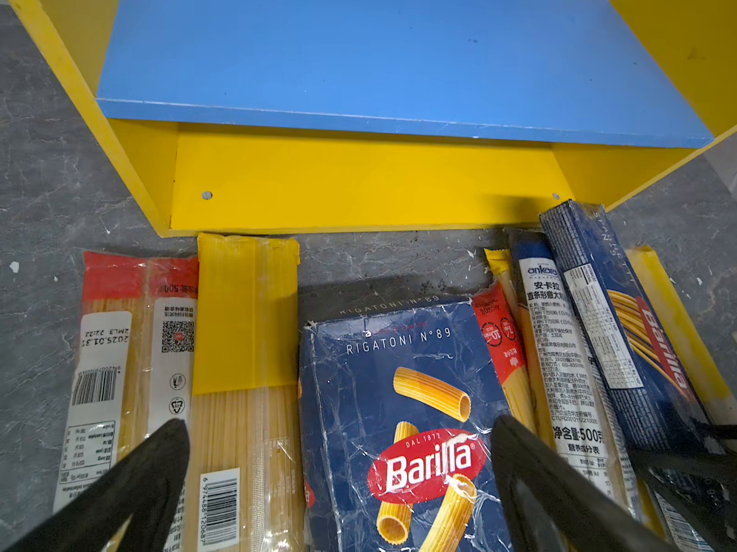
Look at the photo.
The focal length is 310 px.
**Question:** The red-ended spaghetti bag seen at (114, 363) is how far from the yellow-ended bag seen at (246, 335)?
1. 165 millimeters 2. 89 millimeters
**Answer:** 2

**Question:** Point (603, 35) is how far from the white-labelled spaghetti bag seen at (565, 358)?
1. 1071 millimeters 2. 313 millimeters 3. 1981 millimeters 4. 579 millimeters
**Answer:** 2

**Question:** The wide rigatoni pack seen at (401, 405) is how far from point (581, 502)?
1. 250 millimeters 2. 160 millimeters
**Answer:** 2

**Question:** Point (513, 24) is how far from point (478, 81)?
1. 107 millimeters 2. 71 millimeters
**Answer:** 1

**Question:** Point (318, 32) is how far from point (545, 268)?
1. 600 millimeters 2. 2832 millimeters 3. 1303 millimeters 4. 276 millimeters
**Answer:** 4

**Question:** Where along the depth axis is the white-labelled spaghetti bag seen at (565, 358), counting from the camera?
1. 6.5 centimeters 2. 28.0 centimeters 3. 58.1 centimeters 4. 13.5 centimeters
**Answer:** 2

